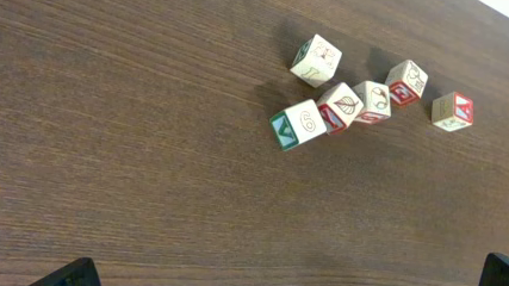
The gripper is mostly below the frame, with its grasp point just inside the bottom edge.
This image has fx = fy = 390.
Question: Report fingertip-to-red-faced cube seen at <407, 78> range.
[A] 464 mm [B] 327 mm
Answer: [B] 327 mm

